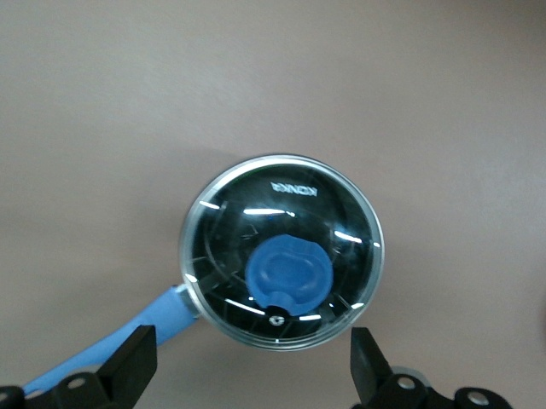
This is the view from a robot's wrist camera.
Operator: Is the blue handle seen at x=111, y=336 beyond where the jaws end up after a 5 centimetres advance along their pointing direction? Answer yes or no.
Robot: Yes
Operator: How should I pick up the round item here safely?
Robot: Grip it firmly by its long handle and keep it level so the top doesn't slide off.
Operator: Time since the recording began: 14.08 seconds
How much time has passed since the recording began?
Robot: 14.08 seconds have passed since the recording began.
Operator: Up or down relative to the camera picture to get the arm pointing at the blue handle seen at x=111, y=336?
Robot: It has to go down to point at the blue handle seen at x=111, y=336.
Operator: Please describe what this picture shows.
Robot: A pan with a clear lid, a blue knob and a long blue handle sits on a plain beige surface, with two black gripper fingers at the bottom of the view.
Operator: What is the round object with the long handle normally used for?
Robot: It is normally used for cooking food on a stove.
